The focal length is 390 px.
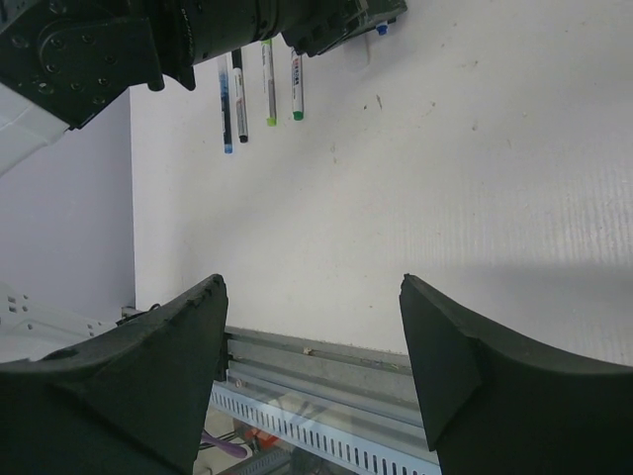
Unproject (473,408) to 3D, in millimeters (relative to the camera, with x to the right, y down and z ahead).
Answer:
(34, 37, 83)

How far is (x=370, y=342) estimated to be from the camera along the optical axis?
0.368 meters

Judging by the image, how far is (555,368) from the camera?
0.064 meters

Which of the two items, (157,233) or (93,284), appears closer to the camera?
(157,233)

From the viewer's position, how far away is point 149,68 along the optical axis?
0.688 ft

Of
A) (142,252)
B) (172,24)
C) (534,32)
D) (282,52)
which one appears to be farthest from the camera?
(142,252)

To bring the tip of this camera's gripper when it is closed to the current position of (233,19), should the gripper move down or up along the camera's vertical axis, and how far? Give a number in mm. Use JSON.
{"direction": "up", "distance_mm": 150}

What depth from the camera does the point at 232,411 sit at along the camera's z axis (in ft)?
1.768

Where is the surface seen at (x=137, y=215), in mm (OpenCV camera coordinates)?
(-358, -50, 761)

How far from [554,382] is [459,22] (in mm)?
327

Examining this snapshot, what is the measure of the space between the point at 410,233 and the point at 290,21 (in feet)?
0.627

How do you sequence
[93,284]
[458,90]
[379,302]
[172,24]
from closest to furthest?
[172,24], [458,90], [379,302], [93,284]

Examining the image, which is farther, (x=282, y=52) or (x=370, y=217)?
(x=282, y=52)

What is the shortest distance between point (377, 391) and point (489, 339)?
12.10 inches

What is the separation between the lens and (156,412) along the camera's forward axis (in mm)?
86

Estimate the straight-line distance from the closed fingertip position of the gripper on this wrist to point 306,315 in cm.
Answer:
28.8

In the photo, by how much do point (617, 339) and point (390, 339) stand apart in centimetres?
17.0

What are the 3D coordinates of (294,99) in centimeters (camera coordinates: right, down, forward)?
(-2.6, -15.6, 42.5)

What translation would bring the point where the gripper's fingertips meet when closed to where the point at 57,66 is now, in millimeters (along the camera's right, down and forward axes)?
(-130, -105, 43)

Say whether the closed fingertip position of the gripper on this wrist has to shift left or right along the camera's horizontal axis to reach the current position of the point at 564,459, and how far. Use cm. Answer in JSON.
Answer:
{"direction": "right", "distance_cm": 3.9}

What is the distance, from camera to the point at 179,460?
0.099 m

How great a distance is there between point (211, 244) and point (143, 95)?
1.245 feet

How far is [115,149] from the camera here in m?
0.838

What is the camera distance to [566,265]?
0.837 feet

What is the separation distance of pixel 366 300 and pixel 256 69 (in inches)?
12.77

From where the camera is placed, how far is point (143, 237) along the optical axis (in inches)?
29.23

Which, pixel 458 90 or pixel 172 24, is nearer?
pixel 172 24
